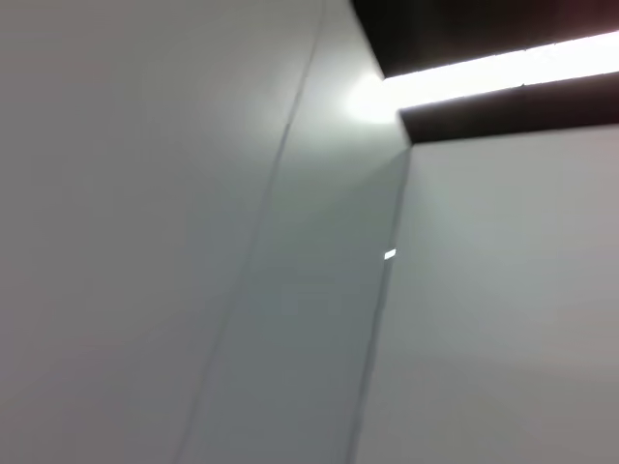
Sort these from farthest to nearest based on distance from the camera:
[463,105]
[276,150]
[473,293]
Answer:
1. [463,105]
2. [473,293]
3. [276,150]

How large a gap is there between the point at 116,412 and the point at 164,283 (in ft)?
0.421

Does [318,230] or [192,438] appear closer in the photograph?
[192,438]

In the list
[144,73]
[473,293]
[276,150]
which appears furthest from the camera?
[473,293]

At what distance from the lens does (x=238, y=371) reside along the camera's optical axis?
0.698m

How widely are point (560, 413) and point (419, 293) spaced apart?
0.977ft

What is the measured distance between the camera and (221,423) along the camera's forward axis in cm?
66.6

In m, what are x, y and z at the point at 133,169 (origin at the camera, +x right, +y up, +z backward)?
(-0.156, 0.060, -0.545)

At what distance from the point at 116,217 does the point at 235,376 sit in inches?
10.21

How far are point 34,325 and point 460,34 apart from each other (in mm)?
2141

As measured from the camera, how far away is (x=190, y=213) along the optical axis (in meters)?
0.616

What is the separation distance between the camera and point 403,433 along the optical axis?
2.951 feet

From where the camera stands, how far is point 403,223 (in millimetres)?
1144

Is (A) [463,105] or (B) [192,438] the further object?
(A) [463,105]

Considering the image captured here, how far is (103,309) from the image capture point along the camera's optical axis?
1.714 ft

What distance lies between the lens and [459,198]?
3.653 ft

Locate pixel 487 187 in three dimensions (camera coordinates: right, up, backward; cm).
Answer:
(34.3, 8.8, -109.8)

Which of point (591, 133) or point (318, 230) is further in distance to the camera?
point (591, 133)

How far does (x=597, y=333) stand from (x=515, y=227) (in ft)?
0.758

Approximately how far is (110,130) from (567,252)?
2.437ft

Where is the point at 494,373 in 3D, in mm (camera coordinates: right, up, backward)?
(287, -209, -891)

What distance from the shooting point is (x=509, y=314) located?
93.5 centimetres

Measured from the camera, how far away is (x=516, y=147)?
1122 millimetres
